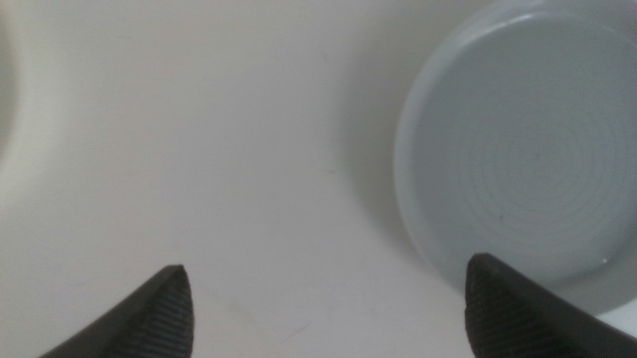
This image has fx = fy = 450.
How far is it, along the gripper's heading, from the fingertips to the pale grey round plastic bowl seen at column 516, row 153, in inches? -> Close to 5.5 inches.
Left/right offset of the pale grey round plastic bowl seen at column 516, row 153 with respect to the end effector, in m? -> I'd say 0.106 metres to the right.
